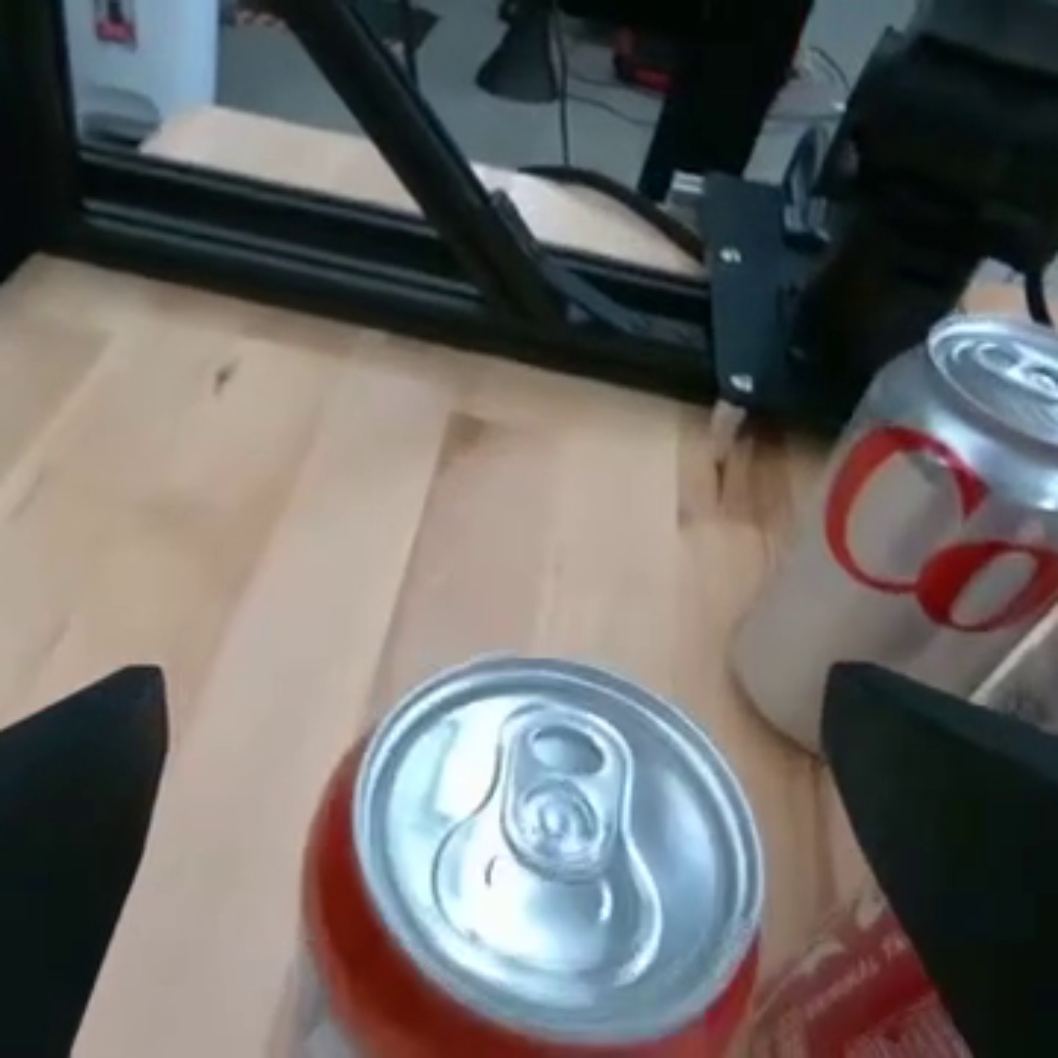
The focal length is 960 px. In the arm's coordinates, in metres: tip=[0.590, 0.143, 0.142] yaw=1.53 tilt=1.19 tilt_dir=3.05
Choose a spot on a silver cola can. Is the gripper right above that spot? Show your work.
Silver cola can: pixel (953, 530)
Where the gripper would land: (475, 799)
Offset right in the picture: about 0.120 m
Offset up in the picture: about 0.095 m
Picture right, in the arm's axes = (cos(yaw), sin(yaw)) = (cos(1.53), sin(1.53)) = (0.041, 0.999)
Picture up, in the arm's axes = (-sin(yaw), cos(yaw)) = (-0.999, 0.041)
Move = offset right * picture right + offset up * picture up = 0.120 * (0.041, 0.999) + 0.095 * (-0.999, 0.041) = (-0.090, 0.124) m
Target = tip + move = (0.590, 0.143) + (-0.090, 0.124) = (0.500, 0.267) m
Length of the move = sqrt((-0.090)^2 + 0.124^2) = 0.153 m
Lined up (within 0.02 m)? 0.153 >= 0.02, so no
